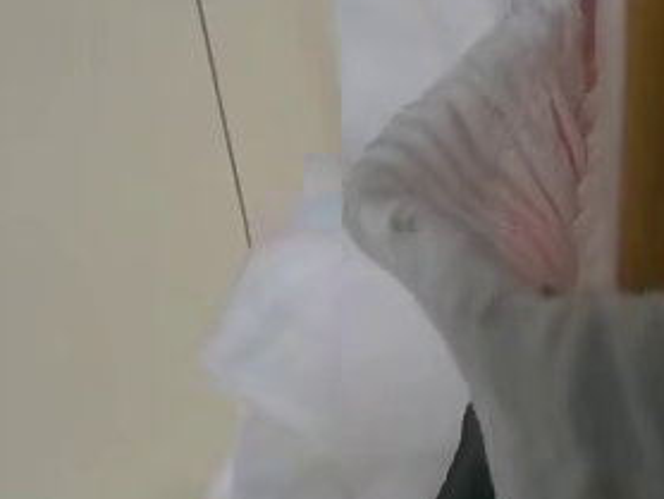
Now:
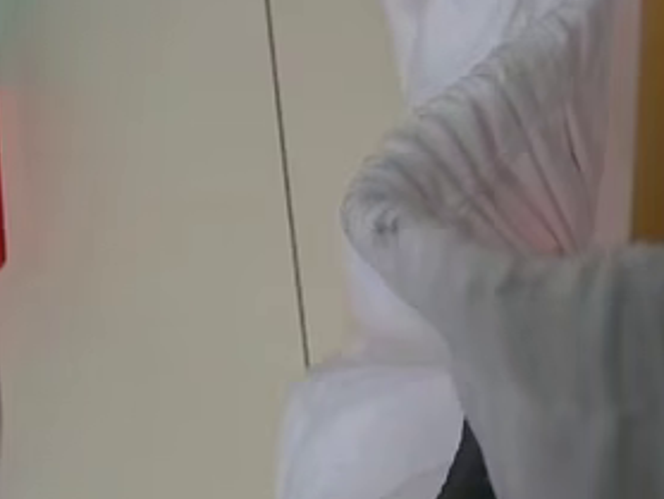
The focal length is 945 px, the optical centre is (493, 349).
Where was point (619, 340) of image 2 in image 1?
moved
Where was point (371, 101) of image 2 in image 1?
out of view
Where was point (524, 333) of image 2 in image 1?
moved
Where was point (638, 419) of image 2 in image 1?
moved
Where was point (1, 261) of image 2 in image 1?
out of view
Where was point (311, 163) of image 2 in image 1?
out of view
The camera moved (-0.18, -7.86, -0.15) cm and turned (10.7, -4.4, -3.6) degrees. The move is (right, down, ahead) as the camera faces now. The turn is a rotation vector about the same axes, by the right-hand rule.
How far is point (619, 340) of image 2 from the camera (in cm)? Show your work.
In image 1: it moved, so can't triangulate
Depth by eye ~ 6.6 cm
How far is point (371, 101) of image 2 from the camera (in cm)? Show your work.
In image 1: out of view, so can't triangulate
Depth by eye ~ 28.8 cm
